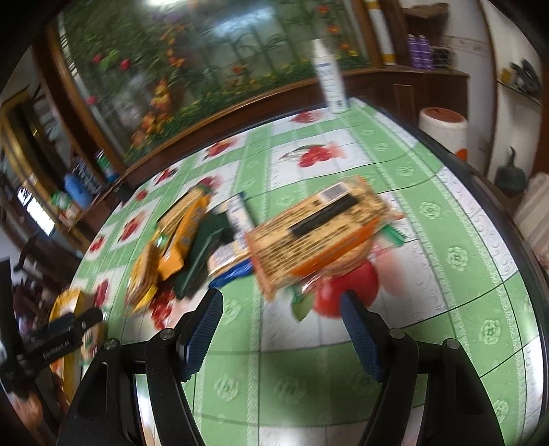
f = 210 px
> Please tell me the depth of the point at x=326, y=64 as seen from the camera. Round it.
30 centimeters.
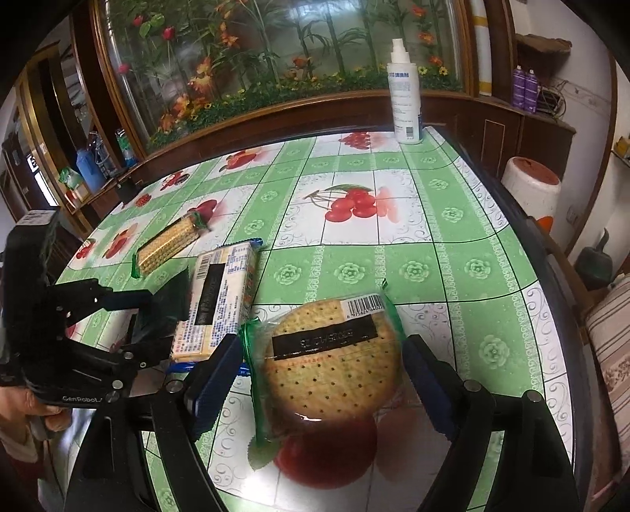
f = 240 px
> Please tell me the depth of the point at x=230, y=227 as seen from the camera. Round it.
25 centimeters.
